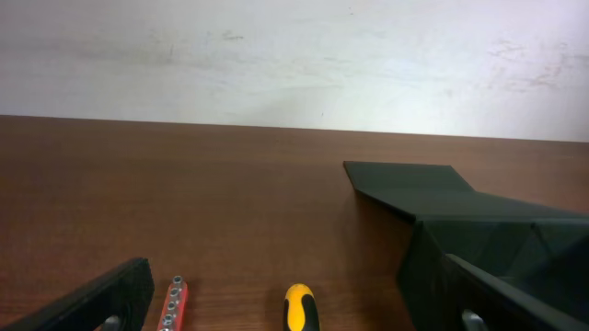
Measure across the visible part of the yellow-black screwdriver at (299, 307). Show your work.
Real size ≈ 2.6 cm
Edge pixels: (284, 307), (316, 307)
Apparent size = 316 − 284 = 32 px
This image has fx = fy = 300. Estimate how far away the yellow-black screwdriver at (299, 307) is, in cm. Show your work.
Distance from the camera = focal length × real size ÷ apparent size = 300 × 2.6 ÷ 32 = 24.4 cm
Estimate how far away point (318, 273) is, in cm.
31.2
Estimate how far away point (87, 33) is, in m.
0.51
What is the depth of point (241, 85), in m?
0.58
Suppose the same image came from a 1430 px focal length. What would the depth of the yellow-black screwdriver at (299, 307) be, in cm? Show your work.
Distance from the camera = focal length × real size ÷ apparent size = 1430 × 2.6 ÷ 32 = 116.2 cm
